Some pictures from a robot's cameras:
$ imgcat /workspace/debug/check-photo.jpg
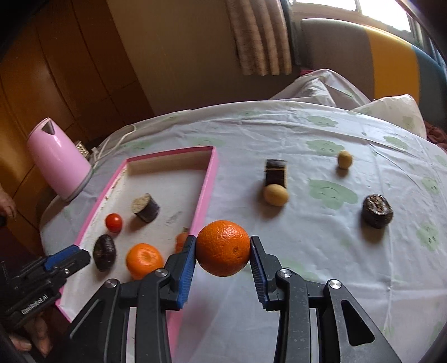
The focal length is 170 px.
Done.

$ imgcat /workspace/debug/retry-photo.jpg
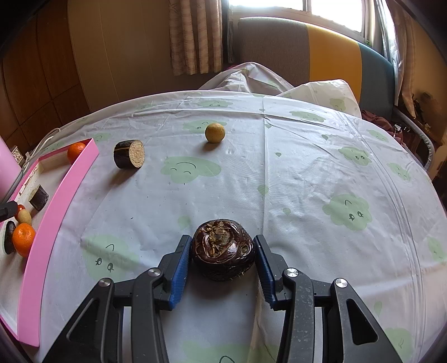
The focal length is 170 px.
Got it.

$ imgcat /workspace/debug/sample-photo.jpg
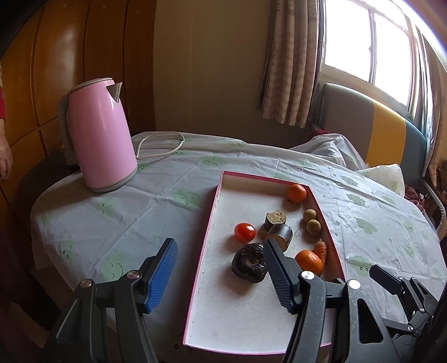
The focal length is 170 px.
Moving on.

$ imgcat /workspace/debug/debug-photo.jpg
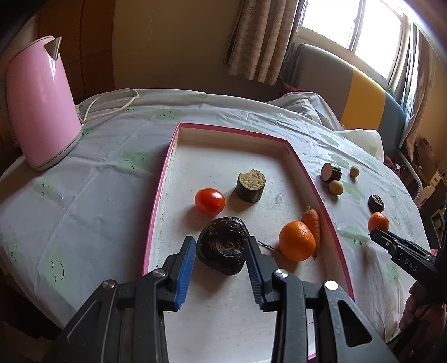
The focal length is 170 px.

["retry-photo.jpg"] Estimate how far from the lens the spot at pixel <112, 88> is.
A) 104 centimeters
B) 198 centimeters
A
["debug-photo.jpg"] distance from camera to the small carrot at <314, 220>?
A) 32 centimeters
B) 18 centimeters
B
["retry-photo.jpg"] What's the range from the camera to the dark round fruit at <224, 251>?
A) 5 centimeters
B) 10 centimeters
B
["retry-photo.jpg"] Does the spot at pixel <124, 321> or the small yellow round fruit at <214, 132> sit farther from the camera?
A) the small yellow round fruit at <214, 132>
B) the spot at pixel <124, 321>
A
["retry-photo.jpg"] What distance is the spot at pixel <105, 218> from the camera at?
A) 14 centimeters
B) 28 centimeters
A
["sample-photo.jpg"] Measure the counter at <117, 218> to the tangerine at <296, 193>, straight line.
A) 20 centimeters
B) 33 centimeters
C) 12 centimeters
B
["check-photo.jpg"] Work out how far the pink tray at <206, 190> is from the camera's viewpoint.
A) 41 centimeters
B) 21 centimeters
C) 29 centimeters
B
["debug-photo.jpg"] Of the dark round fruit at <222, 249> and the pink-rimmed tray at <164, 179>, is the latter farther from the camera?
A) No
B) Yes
B
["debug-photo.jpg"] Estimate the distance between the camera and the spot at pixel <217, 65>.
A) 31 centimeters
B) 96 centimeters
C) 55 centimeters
B
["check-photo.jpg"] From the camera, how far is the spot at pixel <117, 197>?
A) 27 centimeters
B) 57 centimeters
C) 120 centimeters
A
